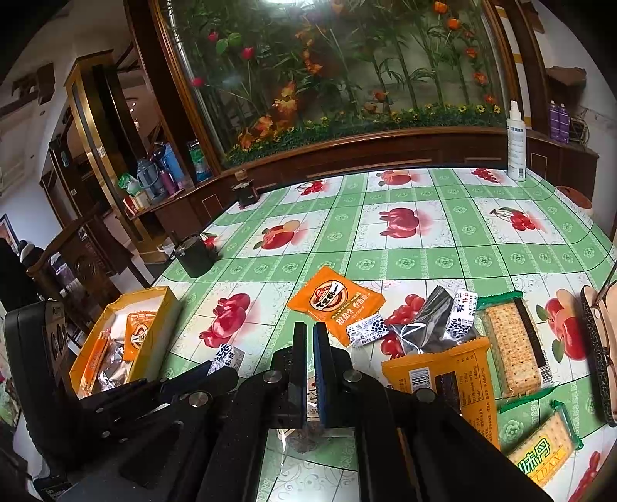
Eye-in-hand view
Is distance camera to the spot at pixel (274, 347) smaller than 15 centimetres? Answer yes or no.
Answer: no
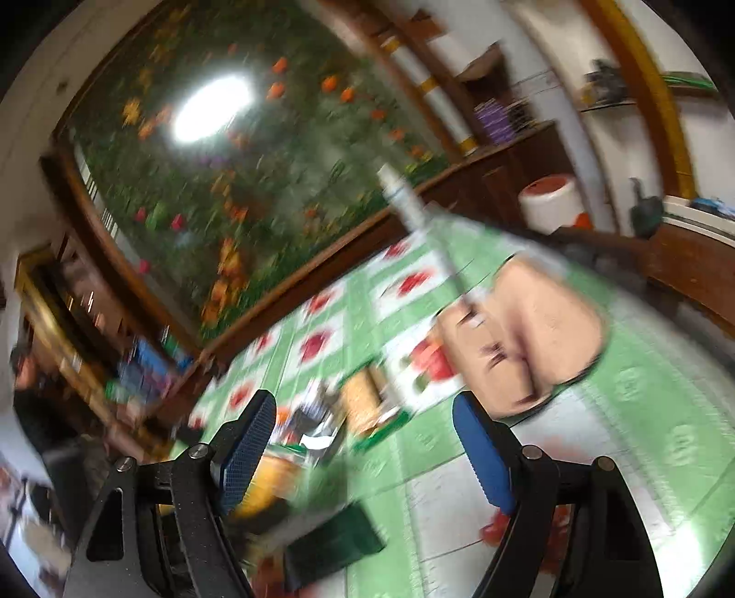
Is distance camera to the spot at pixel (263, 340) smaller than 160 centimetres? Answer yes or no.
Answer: yes
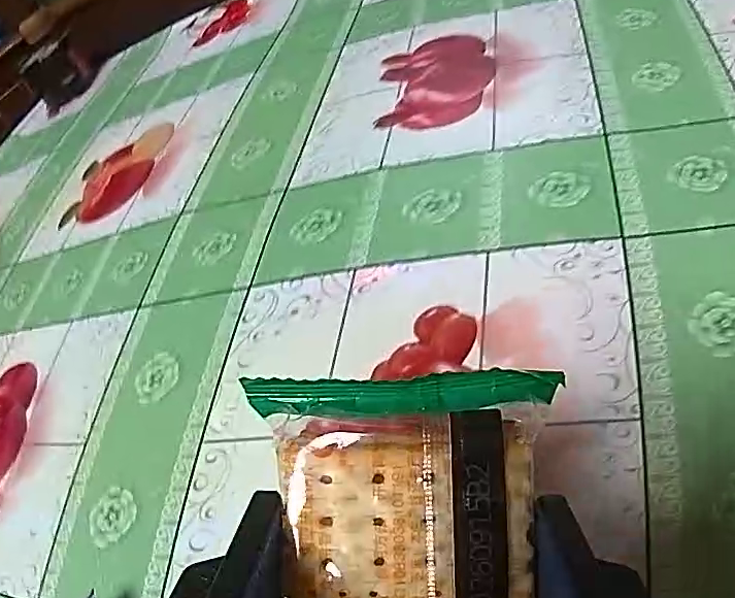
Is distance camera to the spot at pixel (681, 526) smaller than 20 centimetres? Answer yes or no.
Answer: yes
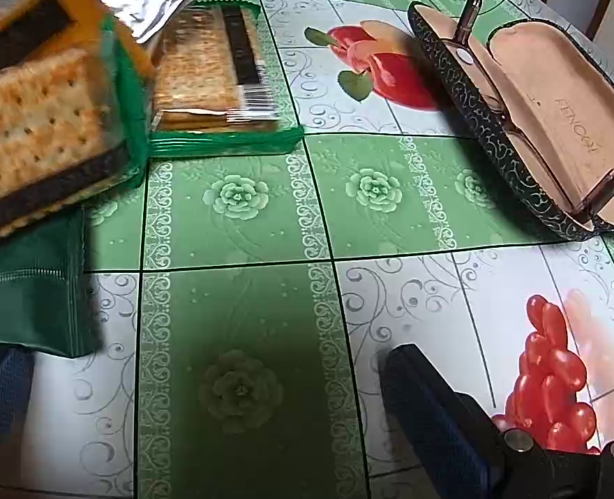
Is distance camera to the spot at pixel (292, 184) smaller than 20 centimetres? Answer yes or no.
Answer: yes
